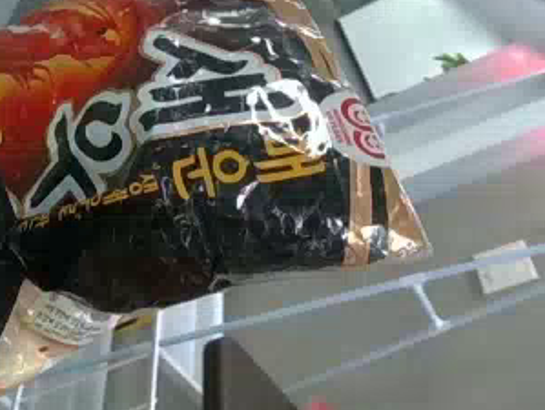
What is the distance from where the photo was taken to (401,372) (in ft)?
4.868

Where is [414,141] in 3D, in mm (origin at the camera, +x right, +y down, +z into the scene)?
(61, -27, 313)

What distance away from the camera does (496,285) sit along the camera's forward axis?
4.978ft

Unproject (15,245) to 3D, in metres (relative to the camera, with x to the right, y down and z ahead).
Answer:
(-0.057, 0.009, 0.158)

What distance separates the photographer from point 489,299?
1.507 meters

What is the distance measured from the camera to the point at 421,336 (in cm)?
144.6

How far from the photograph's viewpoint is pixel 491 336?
145.0 centimetres

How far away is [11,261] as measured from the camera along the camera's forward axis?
0.156 metres

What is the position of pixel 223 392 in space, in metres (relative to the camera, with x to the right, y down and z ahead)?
(-0.071, 0.271, 1.018)

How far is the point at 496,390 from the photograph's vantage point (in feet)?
4.607

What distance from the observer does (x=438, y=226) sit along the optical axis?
1.778 metres

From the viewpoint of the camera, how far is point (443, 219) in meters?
1.780
